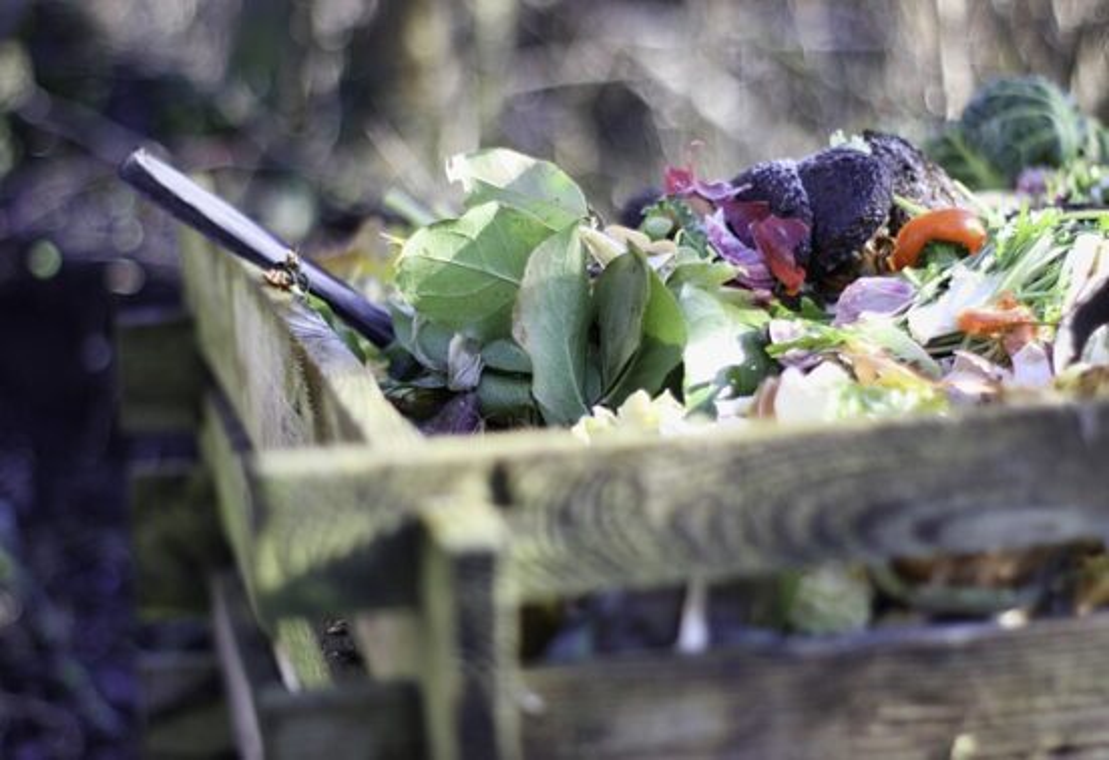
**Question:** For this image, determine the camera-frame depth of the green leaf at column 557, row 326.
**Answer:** I'd estimate 1604 millimetres.

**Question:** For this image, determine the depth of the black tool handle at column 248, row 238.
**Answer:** I'd estimate 1730 millimetres.

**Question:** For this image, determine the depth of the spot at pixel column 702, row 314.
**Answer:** I'd estimate 1620 millimetres.

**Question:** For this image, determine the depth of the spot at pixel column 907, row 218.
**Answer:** I'd estimate 1793 millimetres.

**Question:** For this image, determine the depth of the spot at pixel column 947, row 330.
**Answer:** I'd estimate 1615 millimetres.

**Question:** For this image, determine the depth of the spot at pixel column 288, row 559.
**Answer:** I'd estimate 1253 millimetres.

